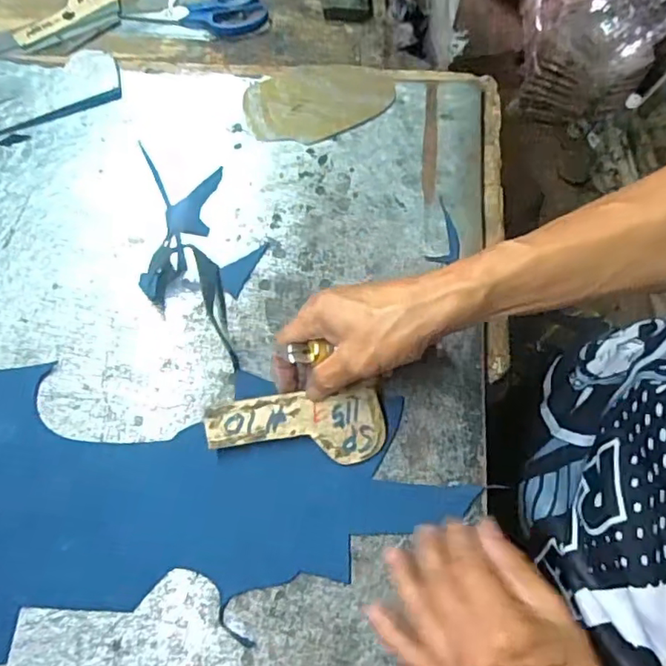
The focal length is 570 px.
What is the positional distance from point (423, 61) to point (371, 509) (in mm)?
867

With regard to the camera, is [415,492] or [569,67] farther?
[569,67]

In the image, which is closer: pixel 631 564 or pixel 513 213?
pixel 631 564

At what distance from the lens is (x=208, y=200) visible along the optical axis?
0.520m

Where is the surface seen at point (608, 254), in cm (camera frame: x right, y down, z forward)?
(16.9, -4.8, 35.0)

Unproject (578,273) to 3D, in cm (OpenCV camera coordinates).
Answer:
(15.3, -3.7, 35.6)

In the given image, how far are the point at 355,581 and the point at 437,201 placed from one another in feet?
1.067

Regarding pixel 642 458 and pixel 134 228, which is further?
pixel 134 228

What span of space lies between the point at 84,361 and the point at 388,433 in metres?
0.248

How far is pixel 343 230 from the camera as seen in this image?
0.509 metres

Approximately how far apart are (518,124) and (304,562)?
1.607 meters

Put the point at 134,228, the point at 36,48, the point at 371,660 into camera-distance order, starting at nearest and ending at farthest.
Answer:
the point at 371,660 < the point at 134,228 < the point at 36,48

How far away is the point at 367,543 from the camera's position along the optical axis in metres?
0.409

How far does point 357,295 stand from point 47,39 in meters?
0.506

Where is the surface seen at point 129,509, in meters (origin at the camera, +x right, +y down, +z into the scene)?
(-0.148, 0.129, 0.416)

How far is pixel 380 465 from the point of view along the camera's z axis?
430mm

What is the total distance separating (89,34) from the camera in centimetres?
63.5

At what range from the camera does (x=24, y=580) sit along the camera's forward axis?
39.8 cm

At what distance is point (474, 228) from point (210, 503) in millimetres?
316

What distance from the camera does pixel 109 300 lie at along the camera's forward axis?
48.1 centimetres

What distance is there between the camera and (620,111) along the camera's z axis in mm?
1575

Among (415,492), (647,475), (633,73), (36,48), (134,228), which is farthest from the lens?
(633,73)

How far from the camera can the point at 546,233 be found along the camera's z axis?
35.9cm
